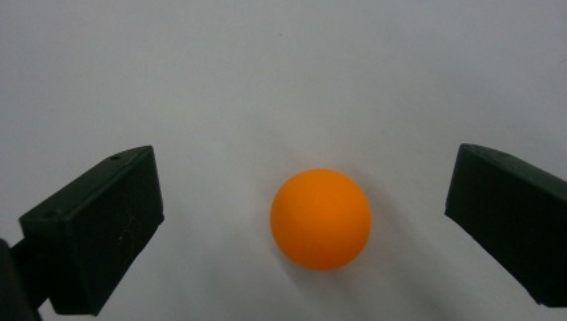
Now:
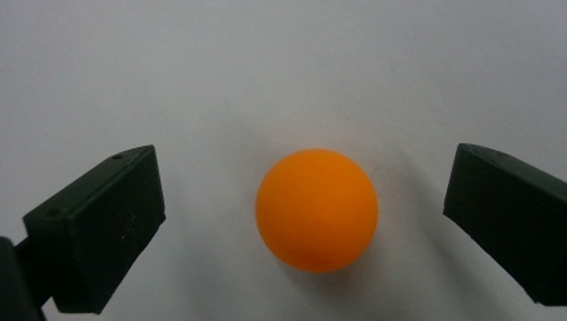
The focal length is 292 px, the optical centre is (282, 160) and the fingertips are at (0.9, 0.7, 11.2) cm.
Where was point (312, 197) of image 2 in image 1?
[317, 206]
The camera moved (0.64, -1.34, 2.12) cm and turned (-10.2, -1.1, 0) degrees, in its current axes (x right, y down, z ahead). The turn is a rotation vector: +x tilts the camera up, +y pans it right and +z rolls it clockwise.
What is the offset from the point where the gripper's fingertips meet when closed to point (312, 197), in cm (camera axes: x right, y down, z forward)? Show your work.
Same point in image 1: (317, 206)
Lens distortion: small
With the camera's turn undone = (317, 206) rotated by (10.2, 1.1, 0) degrees = (322, 154)
Disparity in y = 154 - 197 = -43 px
Pixels from centre = 154 - 160 = -6 px
Depth = (focal length * move down - pixels from centre * move ahead) / disparity = (292 * (-1.34) - (-6) * 2.12) / (-43) = (-391.28 - (-12.72)) / (-43) = -378.56 / (-43) = 8.8 cm
Right of the camera = (x - centre x) * depth / focal length = (312 - 282) * 8.8 / 292 = 0.9 cm
Down from the camera = (y - centre y) * depth / focal length = (197 - 160) * 8.8 / 292 = 1.1 cm
From the fingertips = (right, down, depth) - fingertips = (0.9, 1.1, 8.8) - (0.9, 0.7, 11.2) = (0.0, 0.4, -2.4) cm
Would closing now pinch that exact spot? yes
